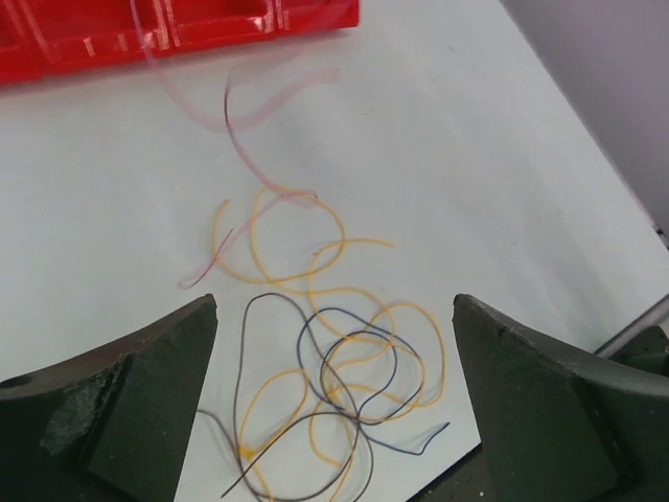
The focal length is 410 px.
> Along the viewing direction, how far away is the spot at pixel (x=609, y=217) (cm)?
Roughly 60.2 cm from the viewpoint.
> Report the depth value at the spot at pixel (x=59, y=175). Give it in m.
It's 0.372 m away.
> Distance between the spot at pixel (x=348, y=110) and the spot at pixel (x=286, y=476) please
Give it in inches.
Straight line: 16.1 in.
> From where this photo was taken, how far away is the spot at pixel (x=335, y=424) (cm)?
Maybe 37.6 cm.
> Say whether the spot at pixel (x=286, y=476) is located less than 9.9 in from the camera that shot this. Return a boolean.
False
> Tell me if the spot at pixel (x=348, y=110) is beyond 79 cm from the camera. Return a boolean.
False
